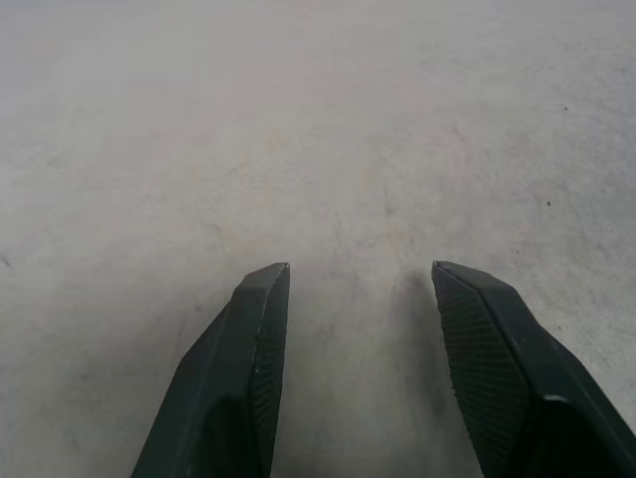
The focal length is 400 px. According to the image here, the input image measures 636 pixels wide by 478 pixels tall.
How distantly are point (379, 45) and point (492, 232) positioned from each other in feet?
0.37

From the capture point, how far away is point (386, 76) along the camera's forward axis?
16.1 centimetres

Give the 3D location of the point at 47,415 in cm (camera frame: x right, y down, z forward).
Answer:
(-5.3, 3.5, 7.6)

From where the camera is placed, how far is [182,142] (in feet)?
0.44

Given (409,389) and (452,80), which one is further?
(452,80)

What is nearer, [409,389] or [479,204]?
[409,389]

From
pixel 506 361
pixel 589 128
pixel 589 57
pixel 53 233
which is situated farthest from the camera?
pixel 589 57

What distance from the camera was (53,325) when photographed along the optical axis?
90mm

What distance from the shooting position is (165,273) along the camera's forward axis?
9.7 cm

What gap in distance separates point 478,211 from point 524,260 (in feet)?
0.07

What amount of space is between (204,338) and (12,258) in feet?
0.22

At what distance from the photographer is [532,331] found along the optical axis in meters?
0.07

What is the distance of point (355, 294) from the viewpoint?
9.4 cm

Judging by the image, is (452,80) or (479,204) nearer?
(479,204)

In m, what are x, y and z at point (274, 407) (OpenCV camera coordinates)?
(-0.008, 0.032, 0.073)

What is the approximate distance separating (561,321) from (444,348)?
28mm

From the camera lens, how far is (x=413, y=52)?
6.83 inches

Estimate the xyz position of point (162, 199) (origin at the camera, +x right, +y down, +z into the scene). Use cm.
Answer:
(-4.6, -1.2, 11.7)

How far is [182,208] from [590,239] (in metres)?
0.12

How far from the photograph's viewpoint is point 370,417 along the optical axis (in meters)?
0.07

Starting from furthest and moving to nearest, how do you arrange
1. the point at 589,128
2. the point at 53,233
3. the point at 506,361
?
the point at 589,128
the point at 53,233
the point at 506,361

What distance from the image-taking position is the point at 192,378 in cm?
6.2

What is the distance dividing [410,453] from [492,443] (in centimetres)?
1.5
